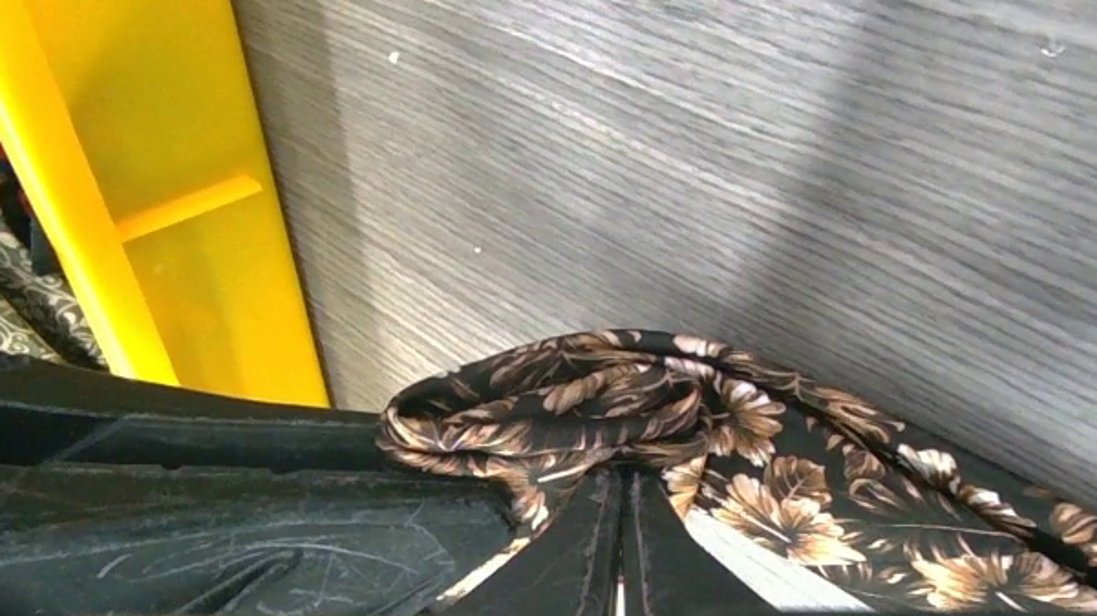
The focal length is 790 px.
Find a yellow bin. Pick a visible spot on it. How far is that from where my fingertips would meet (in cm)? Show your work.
Where the fingertips would meet: pixel (617, 485), depth ≈ 14.9 cm
Yellow bin: pixel (86, 22), depth ≈ 16.7 cm
Ahead = object depth - fingertip depth = 16.7 - 14.9 = 1.8 cm
Right of the fingertips ≈ -11.4 cm
Down from the fingertips ≈ -9.7 cm
Straight-line distance = sqrt(ahead^2 + right^2 + down^2) = sqrt(1.8^2 + (-11.4)^2 + (-9.7)^2) = 15.1 cm
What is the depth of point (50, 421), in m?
0.12
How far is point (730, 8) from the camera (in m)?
0.12
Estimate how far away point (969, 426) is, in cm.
12.8
